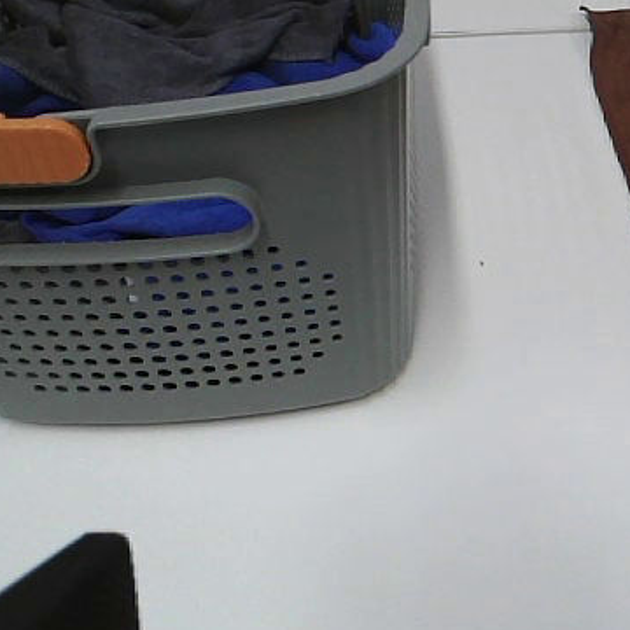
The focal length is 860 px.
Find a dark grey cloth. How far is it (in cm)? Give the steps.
Position in the image: (100, 44)
Endpoints: (2, 44), (336, 44)
Size in the image = 336 - 2 = 334 px
True size ≈ 20.3 cm
Depth = focal length · true size / size in the image = 860 · 20.3 / 334 = 52.3 cm
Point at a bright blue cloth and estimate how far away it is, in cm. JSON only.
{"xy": [2, 91], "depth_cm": 50.5}
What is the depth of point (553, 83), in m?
0.653
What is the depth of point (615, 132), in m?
0.609
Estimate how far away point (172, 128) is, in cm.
30.6
